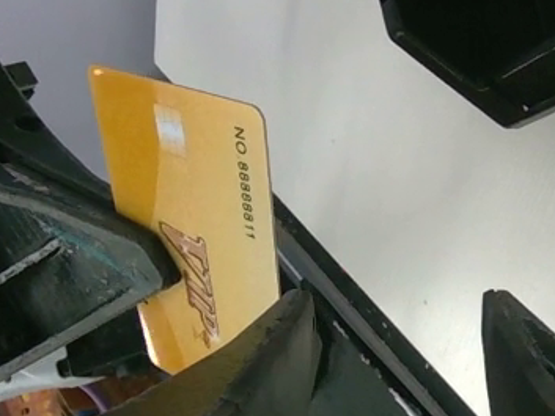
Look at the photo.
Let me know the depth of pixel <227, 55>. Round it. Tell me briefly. The z-distance from the camera to pixel <227, 55> is 22 in.
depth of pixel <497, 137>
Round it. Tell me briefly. In this image, the depth of pixel <497, 137> is roughly 12 in.
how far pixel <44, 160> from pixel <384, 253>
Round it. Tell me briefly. Pixel <44, 160> and pixel <384, 253> are 10 in apart.
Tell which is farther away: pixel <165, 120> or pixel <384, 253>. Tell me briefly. Looking at pixel <165, 120> and pixel <384, 253>, the one further back is pixel <384, 253>.
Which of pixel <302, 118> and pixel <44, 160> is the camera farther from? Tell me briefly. Of the two, pixel <302, 118> and pixel <44, 160>, the farther is pixel <302, 118>.
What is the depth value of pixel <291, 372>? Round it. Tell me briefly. In this image, the depth of pixel <291, 372> is roughly 4 in.
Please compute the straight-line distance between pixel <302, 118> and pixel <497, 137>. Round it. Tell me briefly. The estimated distance from pixel <497, 137> to pixel <302, 118> is 7 in.
